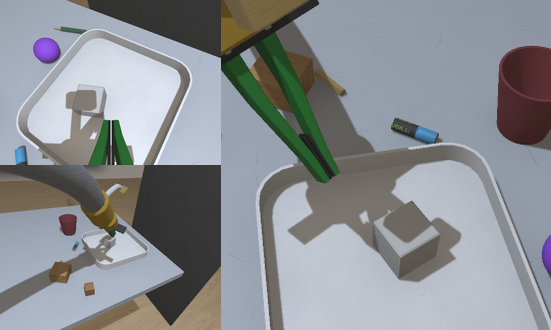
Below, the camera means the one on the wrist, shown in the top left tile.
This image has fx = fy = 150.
Would you say the cube at 90,101 sits under 40 centimeters away from the camera?
Answer:
yep
How far away does the ball at 46,50 sit from the point where this was shot?
Answer:
27.2 centimeters
How much more distant than the tray at 131,99 is the pencil at 71,29?
Answer:
7.5 centimeters
What's the depth of point 165,57 in this frame?
Answer:
26.3 centimeters
For my depth test, please say which of point 179,132 and point 162,17 is the farther object.
Answer:
point 162,17
Tell me which of point 90,2 and point 66,151 is more distant from the lens.
Answer:
point 90,2
How far away does point 162,5 sit from the point where this was shot?
Answer:
61.6 centimeters
How far away does point 179,65 sit from the point where this was shot?
Answer:
25.9 centimeters
